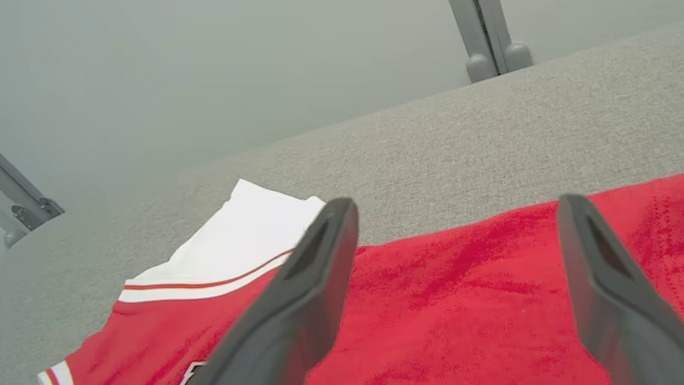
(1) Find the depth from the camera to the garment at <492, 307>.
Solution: ~248 mm
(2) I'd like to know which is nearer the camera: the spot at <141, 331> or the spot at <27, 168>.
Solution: The spot at <141, 331>
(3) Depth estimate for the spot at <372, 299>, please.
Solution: ~283 mm
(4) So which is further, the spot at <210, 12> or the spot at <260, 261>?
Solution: The spot at <210, 12>
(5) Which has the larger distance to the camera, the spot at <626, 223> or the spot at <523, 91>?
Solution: The spot at <523, 91>
